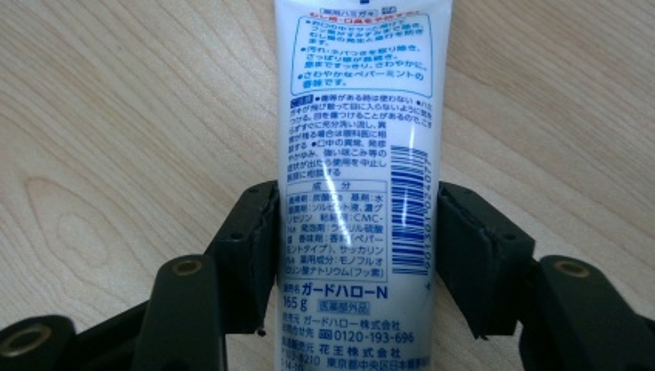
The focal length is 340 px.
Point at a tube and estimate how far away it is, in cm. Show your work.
Location: (362, 47)
Opposite edges: (280, 185), (436, 185)
Span in the image = 436 - 280 = 156 px
Real span: about 3.7 cm
Distance = focal length * real span / span in the image = 340 * 3.7 / 156 = 8.1 cm
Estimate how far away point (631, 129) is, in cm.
10.7
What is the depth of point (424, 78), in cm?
8.2
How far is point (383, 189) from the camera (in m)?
0.074
